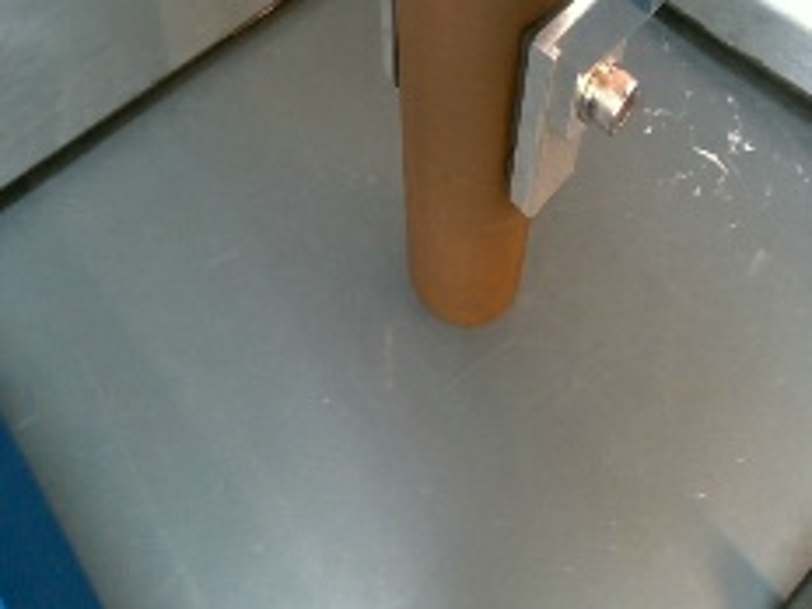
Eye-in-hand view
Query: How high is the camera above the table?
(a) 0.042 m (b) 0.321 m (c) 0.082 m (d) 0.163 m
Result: (d)
